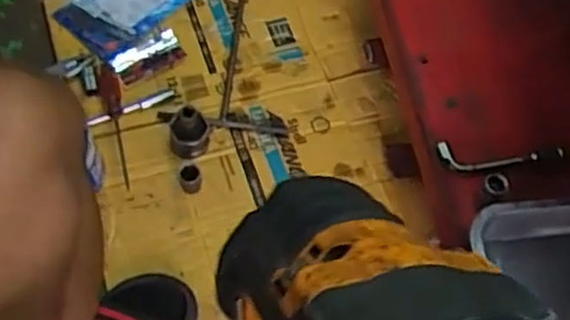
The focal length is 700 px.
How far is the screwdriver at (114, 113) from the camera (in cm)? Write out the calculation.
Edges: (109, 65), (127, 190)
True span across the line of sight ≈ 17.3 cm
Apparent span = sqrt((127 - 109)^2 + (190 - 65)^2) = 126 px
Depth = focal length * true span / apparent span = 700 * 17.3 / 126 = 96.1 cm
